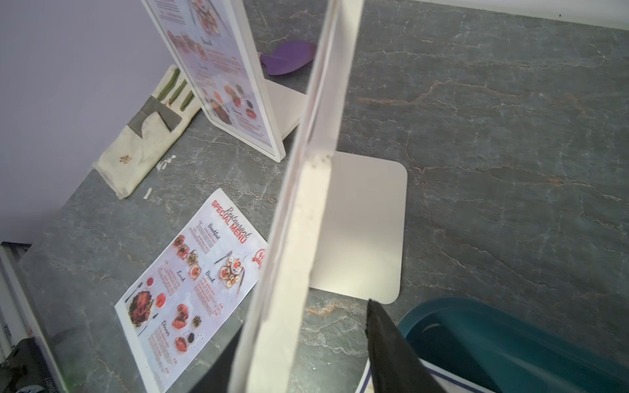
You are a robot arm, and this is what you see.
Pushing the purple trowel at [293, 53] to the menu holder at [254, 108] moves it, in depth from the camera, closer
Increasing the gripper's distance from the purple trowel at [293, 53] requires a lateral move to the right.
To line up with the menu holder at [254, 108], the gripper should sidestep left.
